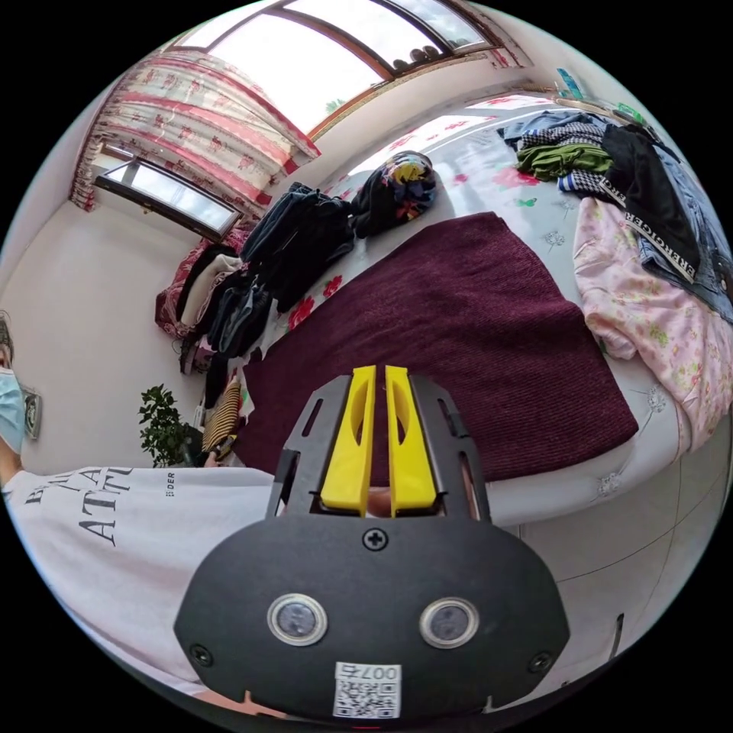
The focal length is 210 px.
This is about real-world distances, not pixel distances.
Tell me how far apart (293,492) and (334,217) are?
663 mm

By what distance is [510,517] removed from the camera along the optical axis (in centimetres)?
16.9

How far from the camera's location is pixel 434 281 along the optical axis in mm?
321

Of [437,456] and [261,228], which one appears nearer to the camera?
[437,456]

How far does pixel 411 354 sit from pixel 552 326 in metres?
0.19

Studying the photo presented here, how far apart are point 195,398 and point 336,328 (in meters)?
1.37

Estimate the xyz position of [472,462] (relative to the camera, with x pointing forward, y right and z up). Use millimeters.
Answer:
(67, 37, -31)

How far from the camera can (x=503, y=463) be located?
0.19 metres

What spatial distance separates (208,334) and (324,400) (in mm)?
960

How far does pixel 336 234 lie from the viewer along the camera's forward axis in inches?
20.63

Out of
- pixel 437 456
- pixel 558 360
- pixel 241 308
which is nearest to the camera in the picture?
pixel 437 456

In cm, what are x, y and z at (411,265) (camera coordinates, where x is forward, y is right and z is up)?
(36.7, 8.2, 20.3)

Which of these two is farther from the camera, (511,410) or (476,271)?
(476,271)

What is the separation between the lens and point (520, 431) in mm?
188

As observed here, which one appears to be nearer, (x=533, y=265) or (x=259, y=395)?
(x=533, y=265)

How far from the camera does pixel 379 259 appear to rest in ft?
1.50

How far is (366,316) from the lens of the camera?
395 millimetres

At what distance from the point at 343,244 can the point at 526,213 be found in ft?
1.51

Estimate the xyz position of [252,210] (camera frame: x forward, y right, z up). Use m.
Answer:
(1.198, -0.871, 1.232)

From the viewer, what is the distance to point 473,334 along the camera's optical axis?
0.835ft

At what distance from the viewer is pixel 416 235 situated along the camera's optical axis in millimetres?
378

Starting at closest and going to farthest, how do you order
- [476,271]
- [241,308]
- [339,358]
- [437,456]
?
[437,456]
[476,271]
[339,358]
[241,308]

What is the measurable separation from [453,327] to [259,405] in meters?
0.56
